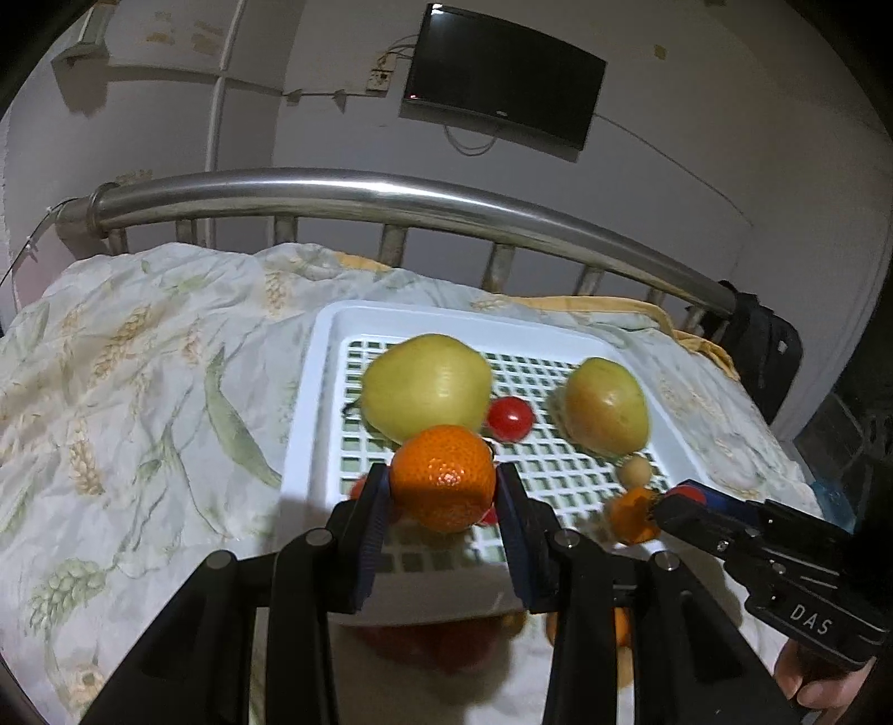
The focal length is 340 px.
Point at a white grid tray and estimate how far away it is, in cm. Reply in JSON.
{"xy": [313, 391], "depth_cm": 20.3}
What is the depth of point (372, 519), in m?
0.091
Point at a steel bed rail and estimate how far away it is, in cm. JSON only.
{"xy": [391, 196], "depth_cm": 33.7}
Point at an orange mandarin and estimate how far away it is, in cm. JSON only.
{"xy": [441, 477], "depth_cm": 10.2}
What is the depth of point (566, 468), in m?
0.235
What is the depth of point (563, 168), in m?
1.196
